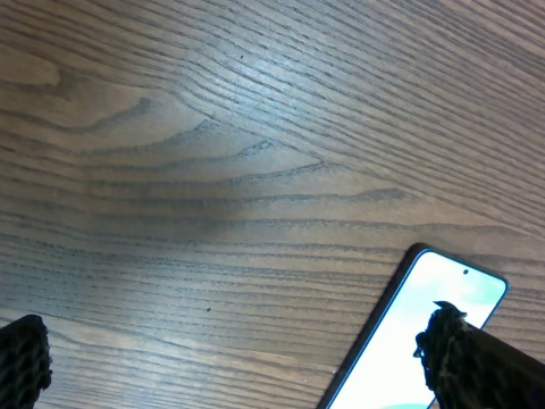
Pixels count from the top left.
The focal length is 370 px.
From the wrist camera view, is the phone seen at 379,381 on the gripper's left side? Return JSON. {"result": false}
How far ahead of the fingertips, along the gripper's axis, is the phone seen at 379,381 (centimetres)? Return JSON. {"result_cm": 9.5}
